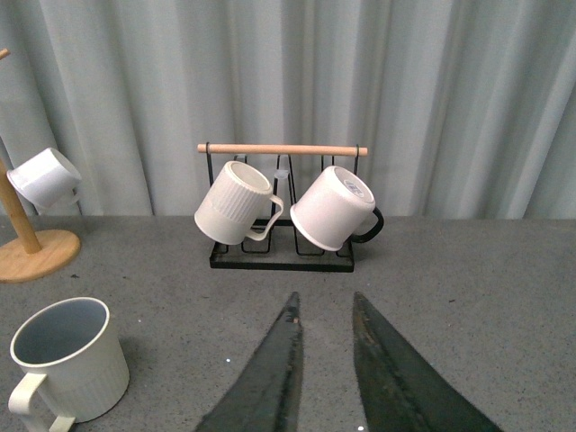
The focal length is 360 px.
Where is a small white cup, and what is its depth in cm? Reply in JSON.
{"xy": [240, 191], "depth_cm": 47.3}
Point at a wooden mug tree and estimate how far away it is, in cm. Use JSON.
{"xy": [34, 256], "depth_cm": 57.4}
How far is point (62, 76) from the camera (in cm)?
54.5
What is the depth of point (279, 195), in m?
0.544
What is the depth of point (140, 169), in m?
0.661
